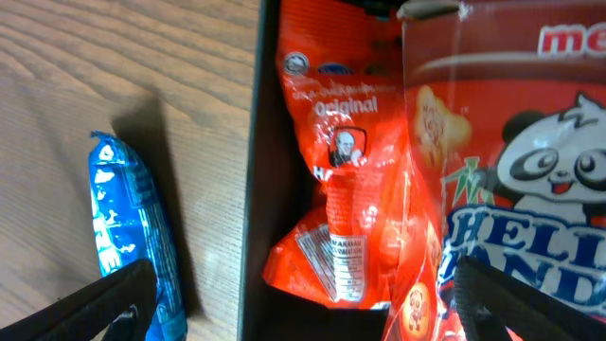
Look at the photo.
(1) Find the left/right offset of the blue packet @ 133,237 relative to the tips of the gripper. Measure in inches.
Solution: Lining my fingers up with the blue packet @ 133,237 takes a sideways move of 4.5 in to the left.
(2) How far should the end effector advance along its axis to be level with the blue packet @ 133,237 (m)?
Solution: The forward offset of the blue packet @ 133,237 from the gripper's fingertips along the tool axis is 0.100 m.
